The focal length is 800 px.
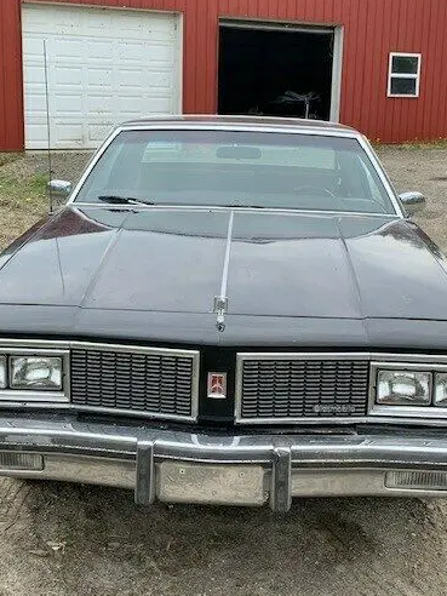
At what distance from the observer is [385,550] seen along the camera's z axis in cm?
310

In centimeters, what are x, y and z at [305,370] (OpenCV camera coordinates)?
(27, 24, 267)

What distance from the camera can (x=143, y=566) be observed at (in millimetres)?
2931

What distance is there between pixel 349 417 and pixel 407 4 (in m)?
16.0

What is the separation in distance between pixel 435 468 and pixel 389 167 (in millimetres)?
11999

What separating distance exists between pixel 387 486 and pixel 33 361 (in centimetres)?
126

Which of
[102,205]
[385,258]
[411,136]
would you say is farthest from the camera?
[411,136]

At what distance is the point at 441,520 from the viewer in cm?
332

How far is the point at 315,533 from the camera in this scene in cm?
320

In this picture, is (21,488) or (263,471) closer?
(263,471)

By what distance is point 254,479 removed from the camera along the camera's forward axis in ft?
8.40

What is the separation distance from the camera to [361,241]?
3.50m

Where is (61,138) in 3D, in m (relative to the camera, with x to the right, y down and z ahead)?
(-2.90, -2.84, 14.23)

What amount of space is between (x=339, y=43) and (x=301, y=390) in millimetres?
14937

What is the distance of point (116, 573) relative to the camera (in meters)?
2.87

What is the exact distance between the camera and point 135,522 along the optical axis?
321 cm

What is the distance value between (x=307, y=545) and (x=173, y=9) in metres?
13.1

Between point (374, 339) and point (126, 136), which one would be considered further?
point (126, 136)

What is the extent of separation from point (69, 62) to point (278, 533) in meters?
12.2

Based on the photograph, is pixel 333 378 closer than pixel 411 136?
Yes

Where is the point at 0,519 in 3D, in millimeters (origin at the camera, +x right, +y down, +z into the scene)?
(-893, 885, 3200)

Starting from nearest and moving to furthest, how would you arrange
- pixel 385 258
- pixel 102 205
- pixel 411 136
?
pixel 385 258 < pixel 102 205 < pixel 411 136

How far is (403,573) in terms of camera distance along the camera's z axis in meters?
2.96
